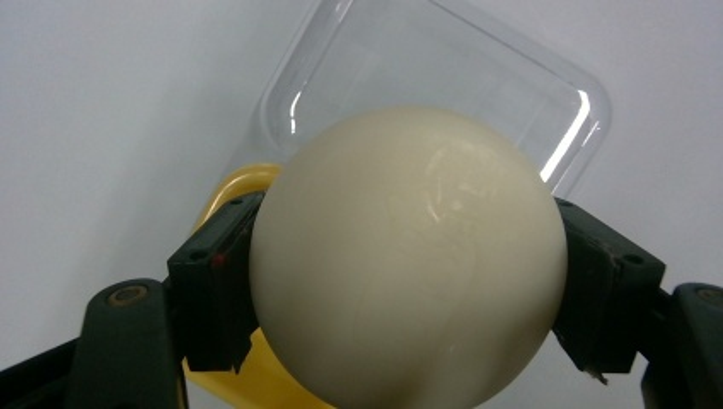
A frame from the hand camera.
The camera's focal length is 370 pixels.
- the spot at pixel (573, 316) camera range: 8cm
- 3D dist the spot at pixel (643, 191) to the spot at pixel (7, 132): 31cm
- the spot at pixel (176, 266) distance from viewpoint: 7cm
- depth of the spot at pixel (212, 350): 7cm
